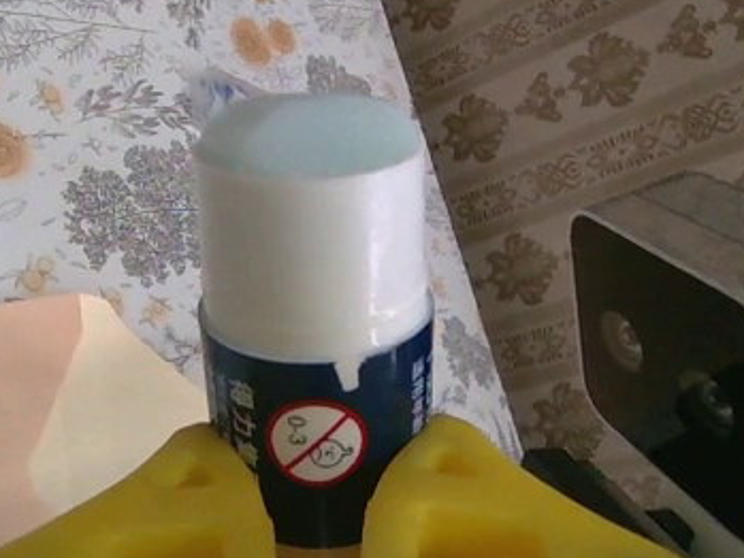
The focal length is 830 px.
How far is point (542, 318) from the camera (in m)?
0.76
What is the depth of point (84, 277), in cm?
42.8
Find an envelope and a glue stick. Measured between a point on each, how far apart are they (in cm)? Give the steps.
Envelope: at (3, 414), depth ≈ 36.5 cm
Glue stick: at (316, 312), depth ≈ 7.8 cm
Offset in the image plane ≈ 16.2 cm
Depth offset = 36.5 − 7.8 = 28.7 cm
Straight-line distance = √(offset in the image plane² + depth offset²) = √(16.2² + 28.7²) = 33.0 cm
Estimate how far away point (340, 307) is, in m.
0.08
